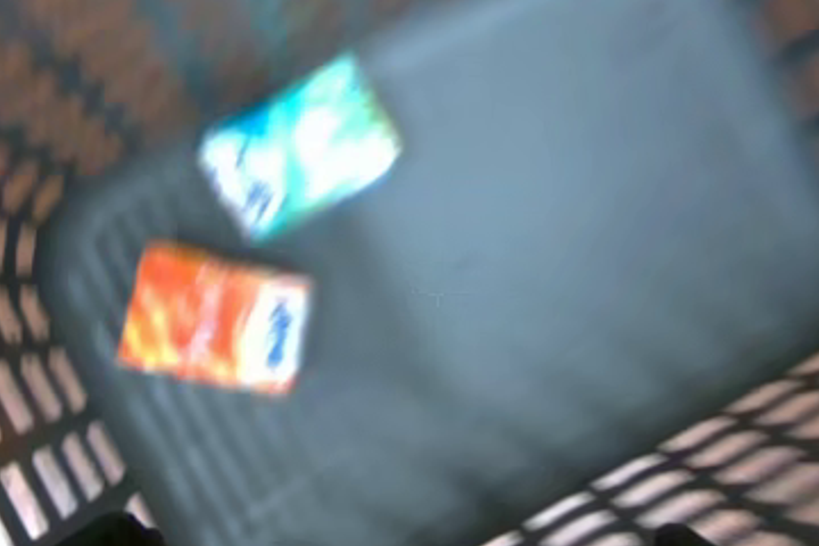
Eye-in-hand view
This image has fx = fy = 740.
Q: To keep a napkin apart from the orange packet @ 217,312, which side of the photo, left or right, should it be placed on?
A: right
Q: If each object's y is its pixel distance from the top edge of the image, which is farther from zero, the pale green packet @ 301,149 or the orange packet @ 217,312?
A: the orange packet
